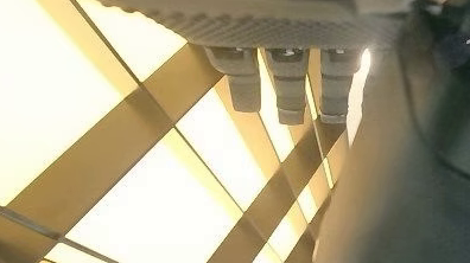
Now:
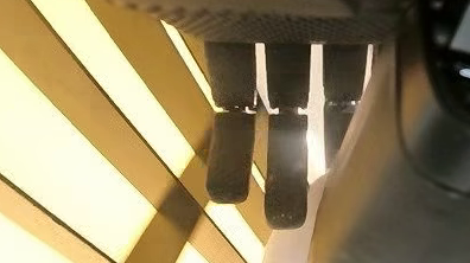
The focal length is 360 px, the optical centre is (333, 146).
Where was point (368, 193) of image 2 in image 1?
moved
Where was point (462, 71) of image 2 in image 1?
moved
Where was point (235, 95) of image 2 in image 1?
moved
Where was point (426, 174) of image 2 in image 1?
on the gripper
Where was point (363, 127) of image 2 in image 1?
moved
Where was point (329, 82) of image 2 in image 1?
moved
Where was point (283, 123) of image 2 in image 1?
moved
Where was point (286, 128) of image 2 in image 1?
moved
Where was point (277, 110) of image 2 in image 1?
moved
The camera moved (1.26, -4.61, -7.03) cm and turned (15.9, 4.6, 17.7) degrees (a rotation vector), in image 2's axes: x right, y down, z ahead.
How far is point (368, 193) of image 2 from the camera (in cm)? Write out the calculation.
Match in image 1: it moved, so can't triangulate
Estimated depth ≈ 7.8 cm
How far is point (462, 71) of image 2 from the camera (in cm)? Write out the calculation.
Match in image 1: it moved, so can't triangulate
Estimated depth ≈ 5.4 cm
